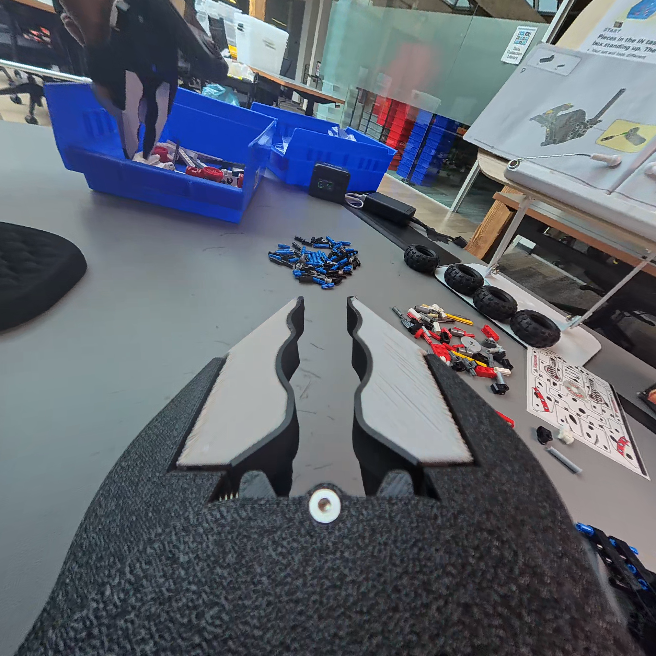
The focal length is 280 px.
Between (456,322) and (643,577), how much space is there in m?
0.245

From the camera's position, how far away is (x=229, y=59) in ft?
7.558

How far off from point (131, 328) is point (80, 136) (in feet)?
0.976

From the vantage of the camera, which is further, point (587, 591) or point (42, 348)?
point (42, 348)

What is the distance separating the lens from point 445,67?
363.7 cm

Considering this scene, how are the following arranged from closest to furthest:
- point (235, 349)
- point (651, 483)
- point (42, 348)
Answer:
point (235, 349), point (42, 348), point (651, 483)

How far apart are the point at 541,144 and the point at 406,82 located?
5.159 m

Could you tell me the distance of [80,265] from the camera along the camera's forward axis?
24.3 cm

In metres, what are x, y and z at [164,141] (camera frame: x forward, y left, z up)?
(0.527, 0.312, 0.357)

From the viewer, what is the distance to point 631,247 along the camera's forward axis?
51.19 inches

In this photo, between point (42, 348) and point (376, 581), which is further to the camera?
point (42, 348)

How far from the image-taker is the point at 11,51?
1972mm

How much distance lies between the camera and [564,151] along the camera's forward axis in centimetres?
31.8

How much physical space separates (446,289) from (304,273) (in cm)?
22.0

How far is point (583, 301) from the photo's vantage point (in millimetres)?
2567

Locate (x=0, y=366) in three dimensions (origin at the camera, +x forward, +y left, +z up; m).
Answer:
(0.171, 0.203, -0.024)

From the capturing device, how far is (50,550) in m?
0.120
